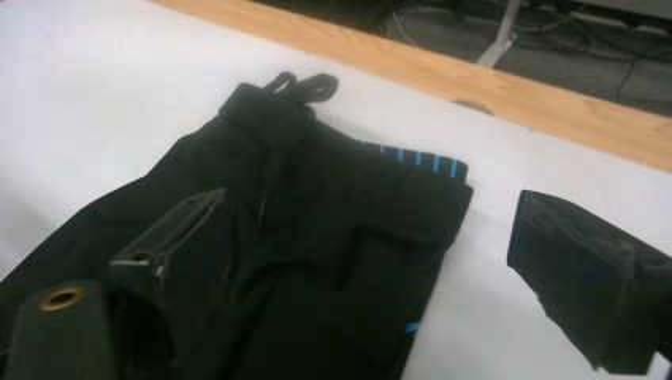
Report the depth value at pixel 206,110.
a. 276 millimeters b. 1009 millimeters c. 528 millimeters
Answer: a
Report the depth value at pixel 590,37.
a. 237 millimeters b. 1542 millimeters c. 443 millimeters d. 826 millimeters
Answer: b
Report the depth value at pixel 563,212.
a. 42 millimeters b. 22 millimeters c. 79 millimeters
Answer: c
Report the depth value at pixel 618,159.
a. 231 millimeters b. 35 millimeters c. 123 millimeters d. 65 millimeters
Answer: a
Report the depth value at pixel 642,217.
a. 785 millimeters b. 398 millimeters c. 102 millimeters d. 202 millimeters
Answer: d
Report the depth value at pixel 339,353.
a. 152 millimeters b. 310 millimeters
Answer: a
